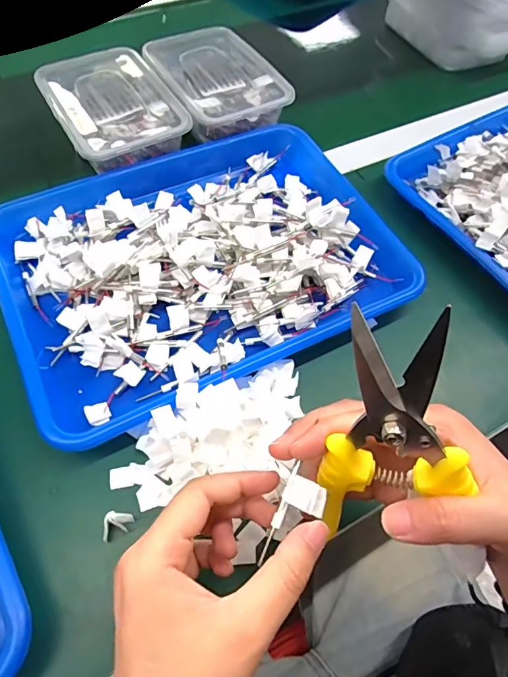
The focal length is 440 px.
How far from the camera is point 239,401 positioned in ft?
1.06

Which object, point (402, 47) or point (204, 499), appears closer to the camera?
point (204, 499)

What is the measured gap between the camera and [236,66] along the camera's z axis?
0.49m

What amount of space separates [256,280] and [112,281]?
0.12m

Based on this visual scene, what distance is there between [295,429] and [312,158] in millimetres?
338

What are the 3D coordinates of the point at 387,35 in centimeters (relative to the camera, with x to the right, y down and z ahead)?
(20.7, -46.9, 68.1)

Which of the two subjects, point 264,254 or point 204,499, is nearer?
point 204,499

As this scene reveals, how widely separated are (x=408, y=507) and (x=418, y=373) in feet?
0.24

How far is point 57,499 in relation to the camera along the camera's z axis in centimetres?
30.5

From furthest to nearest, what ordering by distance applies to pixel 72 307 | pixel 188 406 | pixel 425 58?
pixel 425 58, pixel 72 307, pixel 188 406

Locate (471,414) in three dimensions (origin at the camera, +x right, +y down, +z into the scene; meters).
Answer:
(0.177, 0.061, 0.357)

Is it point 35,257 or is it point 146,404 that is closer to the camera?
point 146,404

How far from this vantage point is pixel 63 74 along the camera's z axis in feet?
1.52

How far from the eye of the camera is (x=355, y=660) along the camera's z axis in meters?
0.41

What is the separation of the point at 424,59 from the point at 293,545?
692 millimetres

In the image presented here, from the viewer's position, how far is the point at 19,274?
1.266 ft

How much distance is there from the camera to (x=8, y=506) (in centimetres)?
30.4

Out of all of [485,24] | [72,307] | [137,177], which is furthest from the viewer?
[485,24]

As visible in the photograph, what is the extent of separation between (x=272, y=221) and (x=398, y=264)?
0.396ft

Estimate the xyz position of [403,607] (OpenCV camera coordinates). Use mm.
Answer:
(150, 271, 442)

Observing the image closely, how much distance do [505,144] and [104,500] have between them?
495mm

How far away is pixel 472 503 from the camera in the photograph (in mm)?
192

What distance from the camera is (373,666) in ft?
1.30
